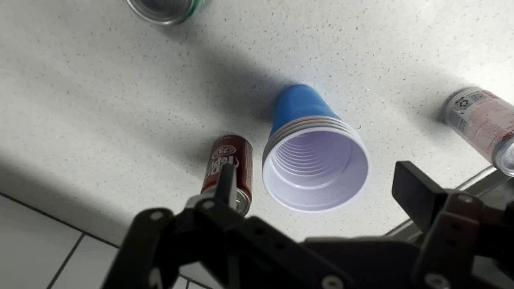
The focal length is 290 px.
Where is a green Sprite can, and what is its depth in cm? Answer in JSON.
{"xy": [165, 12], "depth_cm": 22.0}
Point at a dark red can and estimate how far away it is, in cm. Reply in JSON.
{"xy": [233, 151], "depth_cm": 36.0}
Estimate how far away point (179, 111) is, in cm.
38.0
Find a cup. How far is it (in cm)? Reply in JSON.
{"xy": [315, 157], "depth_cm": 32.0}
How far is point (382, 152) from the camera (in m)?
0.404
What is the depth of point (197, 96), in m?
0.369
